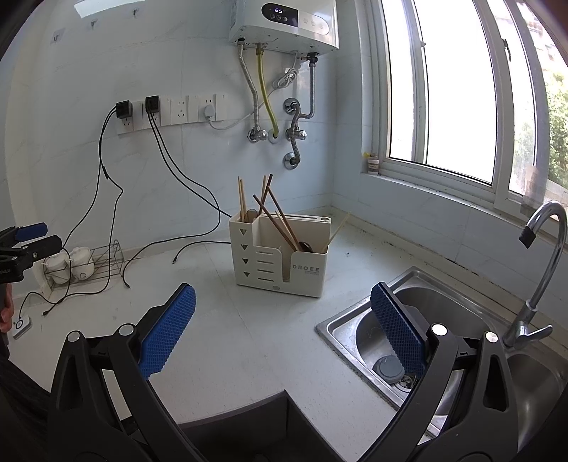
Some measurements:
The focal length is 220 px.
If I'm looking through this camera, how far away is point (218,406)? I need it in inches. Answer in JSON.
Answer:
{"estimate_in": 9.1}
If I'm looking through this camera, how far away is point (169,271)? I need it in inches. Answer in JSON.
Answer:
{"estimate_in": 22.1}
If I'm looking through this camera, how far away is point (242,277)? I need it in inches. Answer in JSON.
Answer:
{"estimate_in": 19.8}
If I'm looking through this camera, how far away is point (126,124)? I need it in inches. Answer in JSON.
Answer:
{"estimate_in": 18.3}
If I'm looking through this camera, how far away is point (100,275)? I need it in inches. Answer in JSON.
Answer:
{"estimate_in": 19.5}
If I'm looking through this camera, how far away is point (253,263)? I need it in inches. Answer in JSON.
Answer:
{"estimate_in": 18.7}
